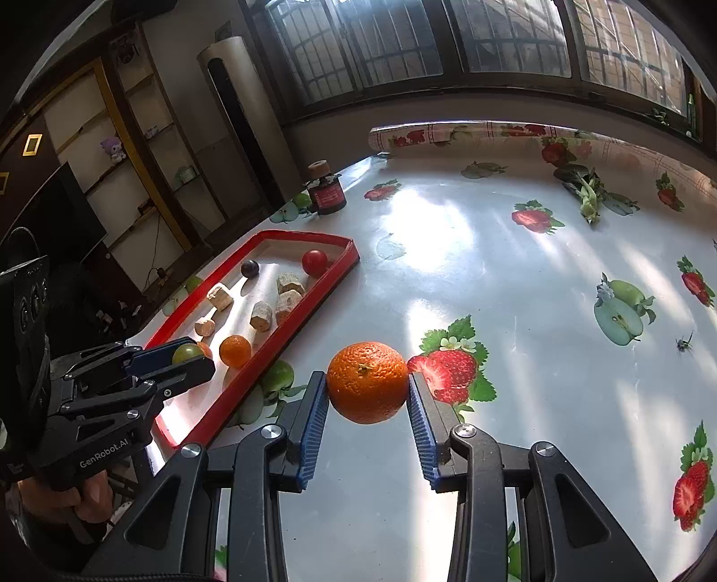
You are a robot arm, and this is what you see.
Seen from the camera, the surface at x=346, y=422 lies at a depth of 19.9 cm.
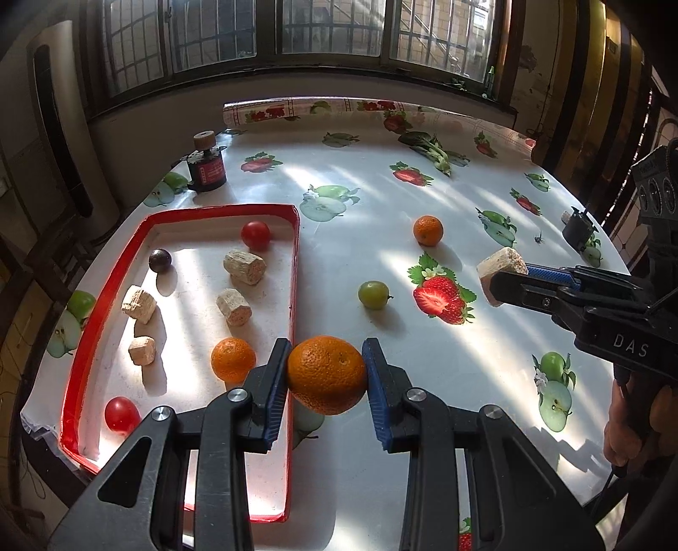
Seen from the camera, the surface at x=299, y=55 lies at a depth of 100.2 cm.
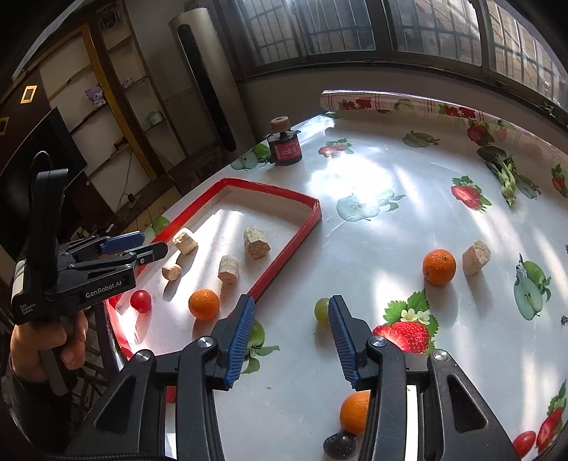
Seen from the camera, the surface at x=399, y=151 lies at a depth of 35.8 cm.
